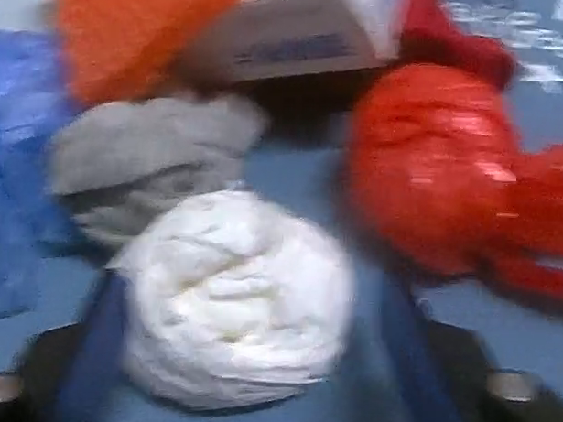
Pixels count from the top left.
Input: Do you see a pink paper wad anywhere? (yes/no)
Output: no
